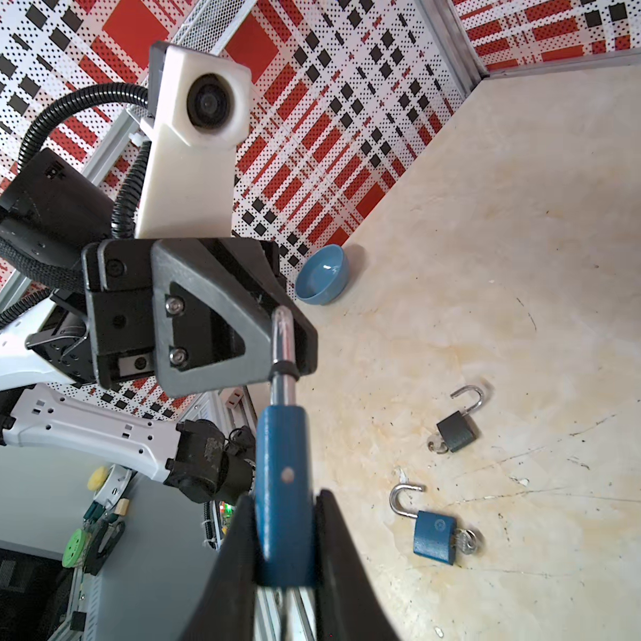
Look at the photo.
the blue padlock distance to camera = 7.7 cm
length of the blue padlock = 6.5 cm
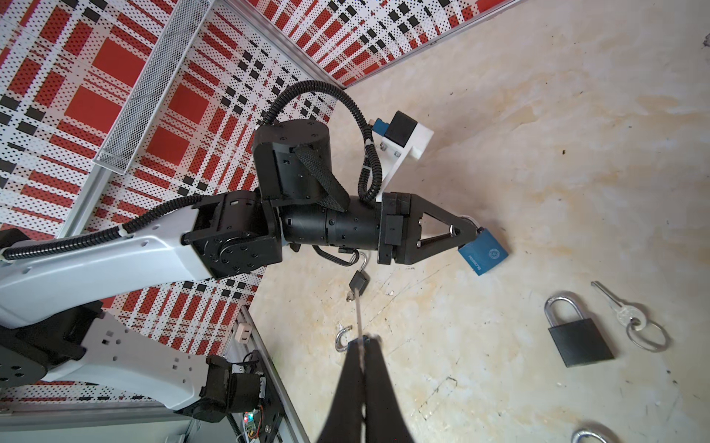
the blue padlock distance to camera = 26.5 cm
